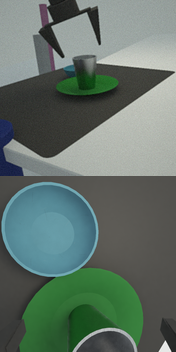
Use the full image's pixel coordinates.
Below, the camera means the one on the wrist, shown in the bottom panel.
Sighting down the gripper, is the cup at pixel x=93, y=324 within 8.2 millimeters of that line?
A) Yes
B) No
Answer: B) No
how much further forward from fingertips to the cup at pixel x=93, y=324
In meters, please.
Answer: 0.020 meters.
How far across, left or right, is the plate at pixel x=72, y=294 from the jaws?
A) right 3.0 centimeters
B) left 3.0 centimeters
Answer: B) left 3.0 centimeters
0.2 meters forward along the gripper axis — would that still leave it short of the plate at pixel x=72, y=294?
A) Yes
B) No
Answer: B) No
